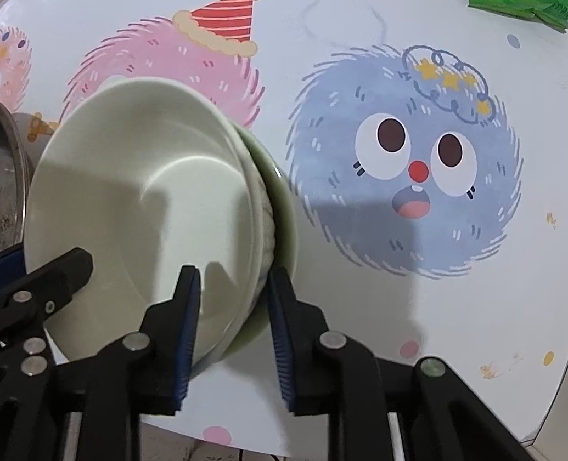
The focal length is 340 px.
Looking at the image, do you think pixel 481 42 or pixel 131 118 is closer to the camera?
pixel 131 118

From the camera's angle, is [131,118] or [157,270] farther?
[157,270]

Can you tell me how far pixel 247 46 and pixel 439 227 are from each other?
7.20 inches

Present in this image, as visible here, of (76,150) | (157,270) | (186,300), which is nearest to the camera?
(186,300)

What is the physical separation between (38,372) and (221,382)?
169 mm

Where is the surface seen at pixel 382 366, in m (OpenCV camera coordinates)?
(0.027, 0.036, 0.082)

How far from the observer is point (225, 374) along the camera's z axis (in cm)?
21.2

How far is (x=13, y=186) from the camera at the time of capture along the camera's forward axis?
212 mm

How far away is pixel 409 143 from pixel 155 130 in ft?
0.527

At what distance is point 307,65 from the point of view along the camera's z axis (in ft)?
0.697

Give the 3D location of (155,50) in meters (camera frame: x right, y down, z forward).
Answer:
(-0.094, -0.136, 0.214)

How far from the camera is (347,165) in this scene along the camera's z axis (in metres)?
0.212

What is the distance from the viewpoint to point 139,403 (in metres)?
0.065

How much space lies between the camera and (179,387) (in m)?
0.071

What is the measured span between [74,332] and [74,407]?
7.1 centimetres

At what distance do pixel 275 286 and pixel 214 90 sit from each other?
159 mm

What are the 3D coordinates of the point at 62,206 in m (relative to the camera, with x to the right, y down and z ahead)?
(-0.100, -0.009, 0.130)

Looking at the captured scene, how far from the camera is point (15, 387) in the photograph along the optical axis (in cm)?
5.2

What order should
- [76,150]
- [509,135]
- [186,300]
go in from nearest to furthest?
[186,300]
[76,150]
[509,135]

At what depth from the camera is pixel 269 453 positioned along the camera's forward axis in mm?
212

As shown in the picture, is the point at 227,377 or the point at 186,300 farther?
the point at 227,377

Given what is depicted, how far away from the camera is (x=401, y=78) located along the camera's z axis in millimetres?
211

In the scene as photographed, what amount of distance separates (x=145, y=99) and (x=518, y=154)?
254 mm
